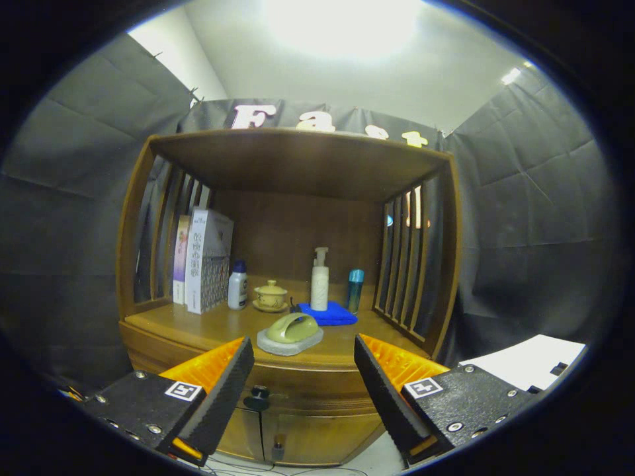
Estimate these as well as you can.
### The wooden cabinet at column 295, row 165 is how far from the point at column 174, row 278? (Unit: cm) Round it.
Somewhere around 40 centimetres.

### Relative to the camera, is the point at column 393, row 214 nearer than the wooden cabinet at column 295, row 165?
No.

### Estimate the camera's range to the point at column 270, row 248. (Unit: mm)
Roughly 609 millimetres.

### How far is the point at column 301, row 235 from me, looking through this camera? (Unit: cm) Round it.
Depth: 62 centimetres.

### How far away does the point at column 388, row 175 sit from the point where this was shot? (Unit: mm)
Estimated at 414 millimetres.

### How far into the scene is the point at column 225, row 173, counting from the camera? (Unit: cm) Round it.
I'd say 46 centimetres.

